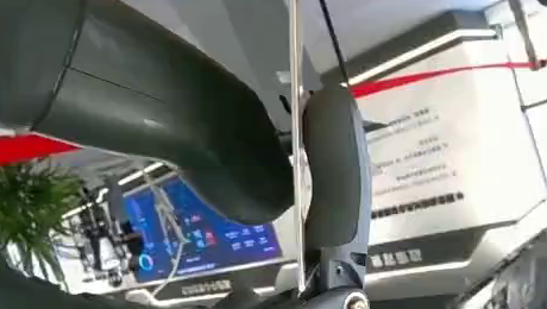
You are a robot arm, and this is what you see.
Looking through the camera, the spot at (x=463, y=229) is about 5.1m away.
The scene depth at the spot at (x=459, y=151) is 5.0m.
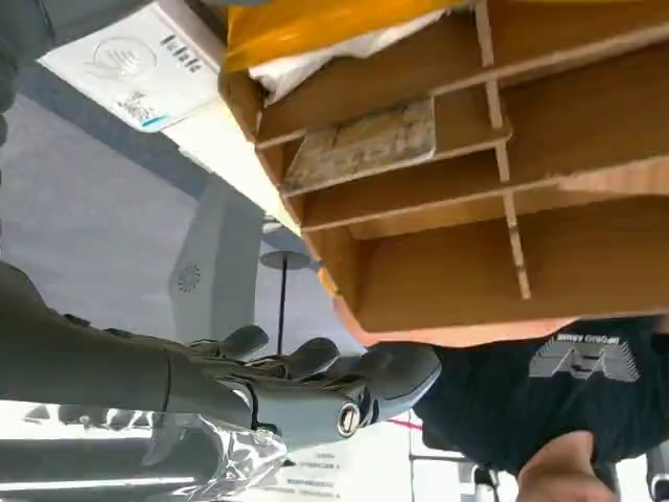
Looking through the camera, the spot at (x=209, y=210) is about 1.4m away.
